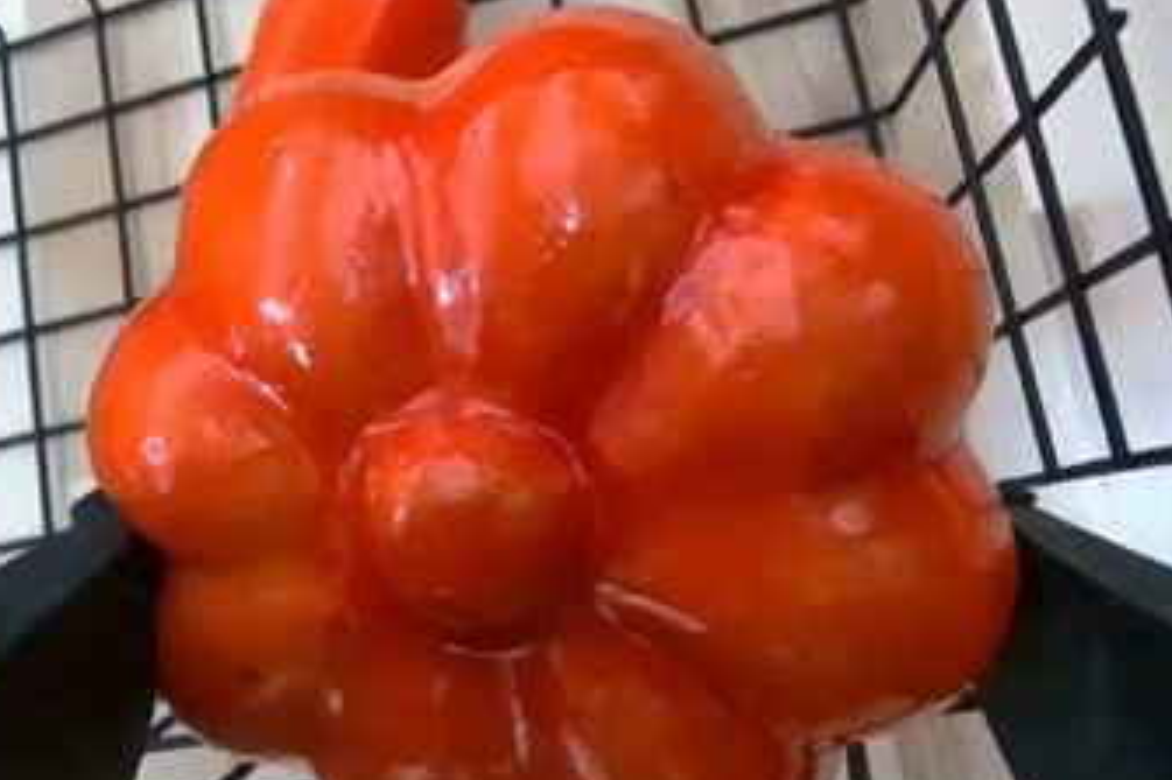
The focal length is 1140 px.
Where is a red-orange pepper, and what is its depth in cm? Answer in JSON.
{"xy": [530, 403], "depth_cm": 8.6}
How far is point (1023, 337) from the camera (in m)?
0.212
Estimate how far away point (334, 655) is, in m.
0.091
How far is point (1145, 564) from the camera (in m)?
0.089
